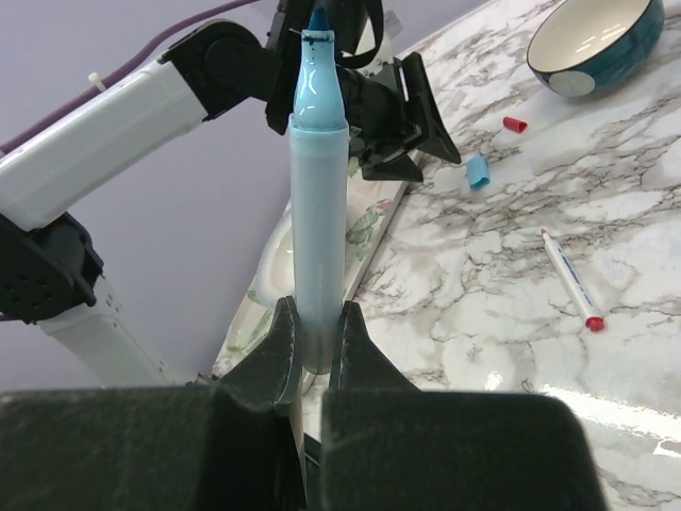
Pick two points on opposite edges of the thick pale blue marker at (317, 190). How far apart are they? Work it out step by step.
Physical span ~ 1.3 cm
Opposite edges: (292, 190), (346, 190)
Span in the image = 346 - 292 = 54 px
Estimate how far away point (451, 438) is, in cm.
3.1
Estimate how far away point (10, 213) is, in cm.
32.1
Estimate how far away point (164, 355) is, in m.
0.795
